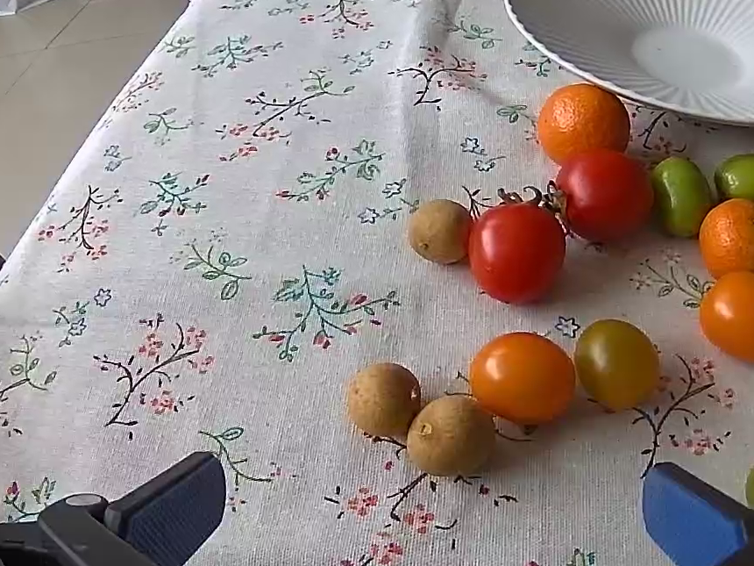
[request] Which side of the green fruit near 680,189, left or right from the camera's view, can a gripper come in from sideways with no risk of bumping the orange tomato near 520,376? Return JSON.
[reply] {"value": "right"}
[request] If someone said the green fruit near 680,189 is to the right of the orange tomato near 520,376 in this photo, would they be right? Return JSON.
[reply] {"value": "yes"}
